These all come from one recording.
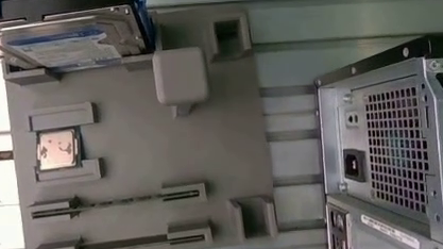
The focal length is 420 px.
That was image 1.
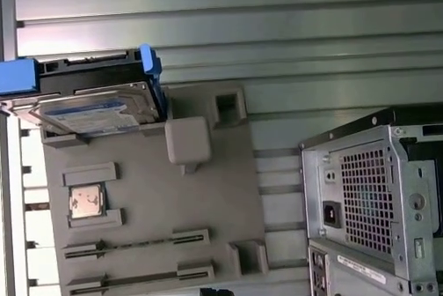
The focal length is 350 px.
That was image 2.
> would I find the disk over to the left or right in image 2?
Left
